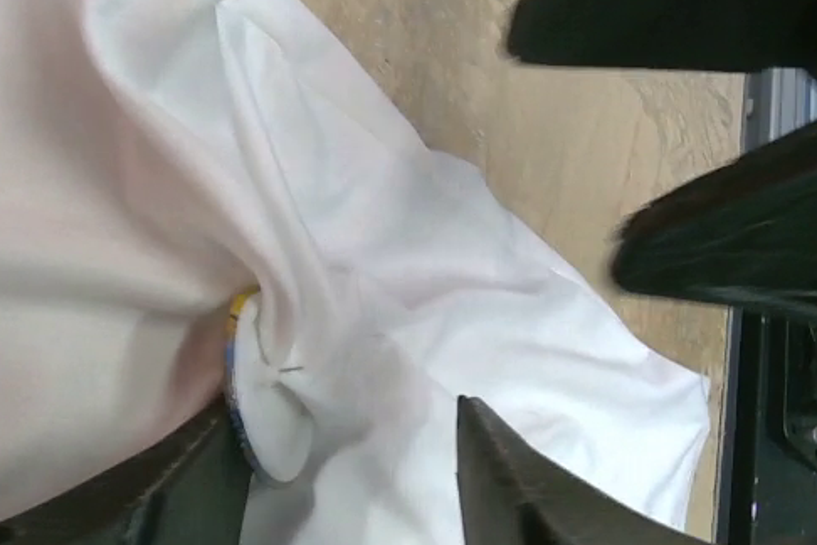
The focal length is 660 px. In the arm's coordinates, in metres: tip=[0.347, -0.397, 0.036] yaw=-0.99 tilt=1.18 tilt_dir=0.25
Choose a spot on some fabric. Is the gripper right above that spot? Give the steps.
Fabric: pixel (106, 133)
Going straight down, the gripper lands at: (327, 409)
Error right in the image: about -0.057 m
Error up in the image: about 0.052 m
Image right, in the arm's axes = (cos(yaw), sin(yaw)) = (cos(-0.99), sin(-0.99)) = (0.549, -0.836)
Image up, in the arm's axes = (-sin(yaw), cos(yaw)) = (0.836, 0.549)
Move = error right * image right + error up * image up = -0.057 * (0.549, -0.836) + 0.052 * (0.836, 0.549) = (0.012, 0.076) m
Goal = tip + move = (0.347, -0.397) + (0.012, 0.076) = (0.359, -0.321) m
Length of the move = sqrt(0.012^2 + 0.076^2) = 0.077 m
Lined up (within 0.02 m)? 0.077 >= 0.02, so no
